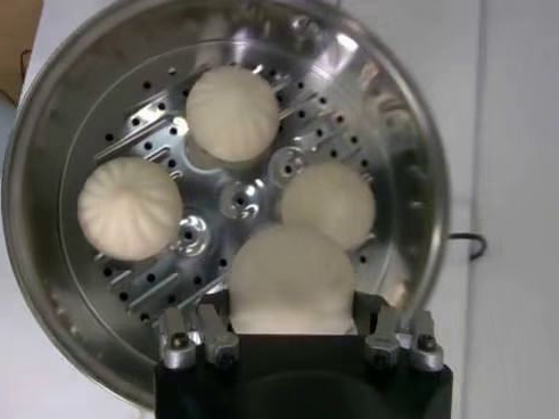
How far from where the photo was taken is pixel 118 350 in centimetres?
26.6

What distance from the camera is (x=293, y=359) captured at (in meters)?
0.151

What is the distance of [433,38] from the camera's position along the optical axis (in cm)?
54.7

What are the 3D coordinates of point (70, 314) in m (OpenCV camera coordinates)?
(-0.140, 0.070, 0.245)

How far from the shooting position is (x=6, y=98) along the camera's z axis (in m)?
0.934

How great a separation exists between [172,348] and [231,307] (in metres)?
0.085

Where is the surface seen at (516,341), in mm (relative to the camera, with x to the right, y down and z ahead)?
(311, 173, 491)

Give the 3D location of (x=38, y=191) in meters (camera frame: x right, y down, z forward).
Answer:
(-0.167, -0.012, 0.253)

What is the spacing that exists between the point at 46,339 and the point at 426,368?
1.370 feet

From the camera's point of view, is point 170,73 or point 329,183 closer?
point 329,183

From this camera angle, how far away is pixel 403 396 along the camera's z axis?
0.133 meters

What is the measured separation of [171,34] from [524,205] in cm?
50.0

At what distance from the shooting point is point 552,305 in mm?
507

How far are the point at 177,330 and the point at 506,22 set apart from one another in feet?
2.108

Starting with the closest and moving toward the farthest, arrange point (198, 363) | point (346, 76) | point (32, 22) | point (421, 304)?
point (198, 363) → point (421, 304) → point (346, 76) → point (32, 22)

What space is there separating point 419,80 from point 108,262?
47.0 centimetres

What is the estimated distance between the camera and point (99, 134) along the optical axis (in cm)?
30.4

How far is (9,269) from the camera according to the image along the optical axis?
410 mm

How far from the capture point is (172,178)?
309 mm

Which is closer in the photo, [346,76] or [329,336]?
[329,336]

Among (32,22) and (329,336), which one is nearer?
(329,336)

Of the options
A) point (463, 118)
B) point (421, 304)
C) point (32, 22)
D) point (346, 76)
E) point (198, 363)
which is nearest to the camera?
point (198, 363)

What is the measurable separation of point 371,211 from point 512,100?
0.396 m
